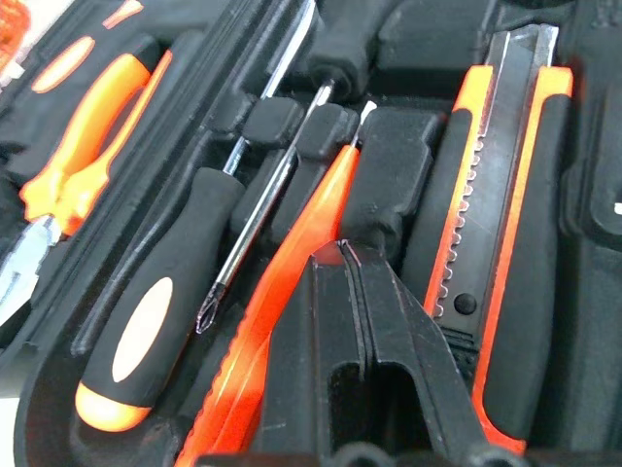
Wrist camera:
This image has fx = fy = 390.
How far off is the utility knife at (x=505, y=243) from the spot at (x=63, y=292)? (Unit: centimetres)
Around 12.7 cm.

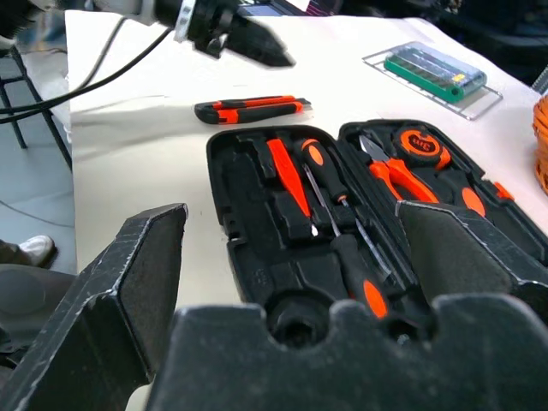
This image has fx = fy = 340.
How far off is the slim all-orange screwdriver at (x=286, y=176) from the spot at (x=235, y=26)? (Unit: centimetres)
Around 14.3 cm.

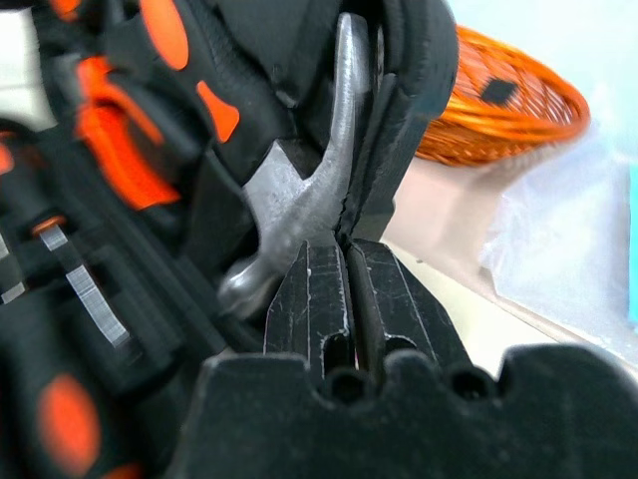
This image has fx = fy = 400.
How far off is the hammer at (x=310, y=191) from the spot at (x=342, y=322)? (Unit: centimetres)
Around 4.8 cm.

